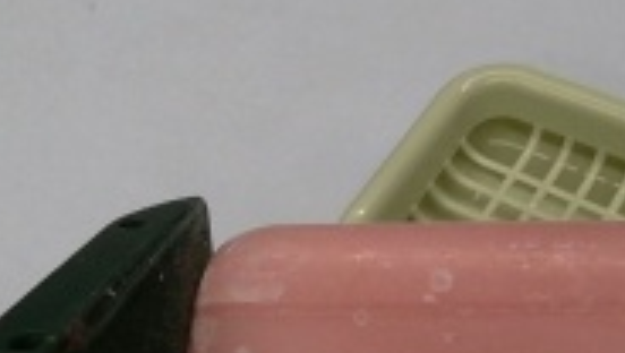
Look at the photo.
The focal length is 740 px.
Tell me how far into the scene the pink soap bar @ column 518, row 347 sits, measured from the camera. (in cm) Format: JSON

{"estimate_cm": 7.7}

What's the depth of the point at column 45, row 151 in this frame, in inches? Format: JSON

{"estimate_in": 10.8}

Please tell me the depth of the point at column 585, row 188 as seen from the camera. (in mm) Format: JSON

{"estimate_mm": 194}

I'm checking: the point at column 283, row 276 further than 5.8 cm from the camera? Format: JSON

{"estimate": true}

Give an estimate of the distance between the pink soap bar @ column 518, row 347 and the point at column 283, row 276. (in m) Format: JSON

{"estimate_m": 0.028}

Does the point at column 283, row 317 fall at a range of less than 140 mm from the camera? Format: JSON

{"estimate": true}

